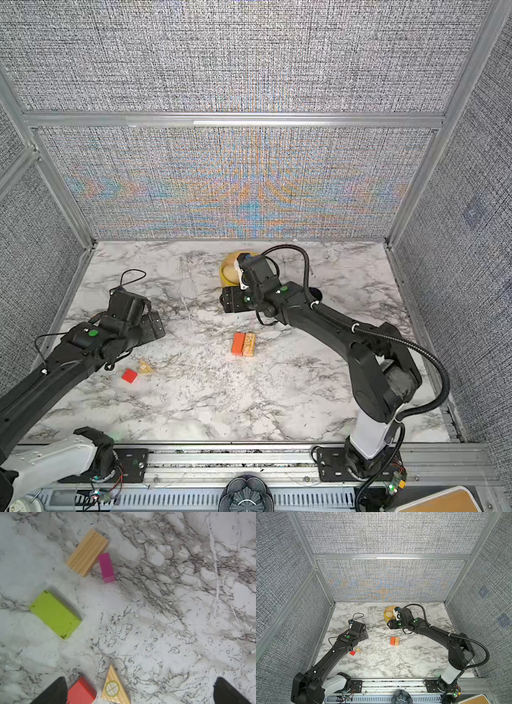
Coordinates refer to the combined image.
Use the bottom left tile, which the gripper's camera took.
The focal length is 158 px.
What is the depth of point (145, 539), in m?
0.246
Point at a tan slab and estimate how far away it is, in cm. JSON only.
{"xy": [87, 552], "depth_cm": 21.9}
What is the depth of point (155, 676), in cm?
22.3
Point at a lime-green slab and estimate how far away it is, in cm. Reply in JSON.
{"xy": [55, 614], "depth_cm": 20.3}
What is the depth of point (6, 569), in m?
0.216
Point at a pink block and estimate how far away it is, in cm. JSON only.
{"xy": [106, 567], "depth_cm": 20.4}
